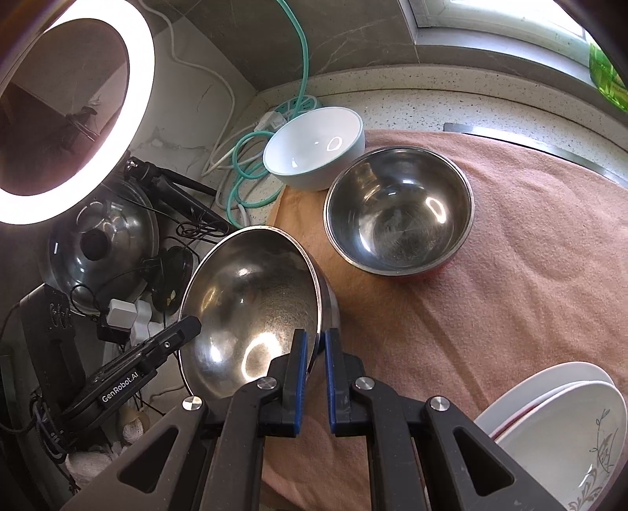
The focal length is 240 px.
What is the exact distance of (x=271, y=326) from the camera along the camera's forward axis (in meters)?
0.197

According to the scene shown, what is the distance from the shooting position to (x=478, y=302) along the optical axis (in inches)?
6.34

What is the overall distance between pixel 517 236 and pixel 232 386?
10.87 inches

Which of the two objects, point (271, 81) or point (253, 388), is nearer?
point (253, 388)

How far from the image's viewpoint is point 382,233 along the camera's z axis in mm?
201

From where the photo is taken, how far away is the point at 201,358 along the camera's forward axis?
0.599 feet

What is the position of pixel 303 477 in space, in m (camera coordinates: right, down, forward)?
(-0.011, 0.202, 0.177)

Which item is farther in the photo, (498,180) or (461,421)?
(498,180)

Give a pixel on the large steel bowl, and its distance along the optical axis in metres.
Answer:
(251, 302), 0.204 metres

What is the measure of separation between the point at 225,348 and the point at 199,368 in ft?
0.098

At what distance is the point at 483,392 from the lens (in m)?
0.139

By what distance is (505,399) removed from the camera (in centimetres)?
11.1

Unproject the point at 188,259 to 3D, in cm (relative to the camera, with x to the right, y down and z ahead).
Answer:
(-22.8, -2.5, 39.4)

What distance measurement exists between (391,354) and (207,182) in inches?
16.35

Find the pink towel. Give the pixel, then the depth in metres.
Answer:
(510, 275), 0.151 metres

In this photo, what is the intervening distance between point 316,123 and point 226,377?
278 millimetres

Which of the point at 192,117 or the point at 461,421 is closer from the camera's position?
the point at 461,421

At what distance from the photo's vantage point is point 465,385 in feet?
0.486

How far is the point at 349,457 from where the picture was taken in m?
0.168

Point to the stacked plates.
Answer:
(557, 436)

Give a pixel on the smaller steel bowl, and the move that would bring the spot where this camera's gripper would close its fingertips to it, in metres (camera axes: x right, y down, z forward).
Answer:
[398, 210], offset (0.071, -0.091, 0.067)

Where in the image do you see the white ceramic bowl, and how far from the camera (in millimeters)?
(314,151), 251 millimeters
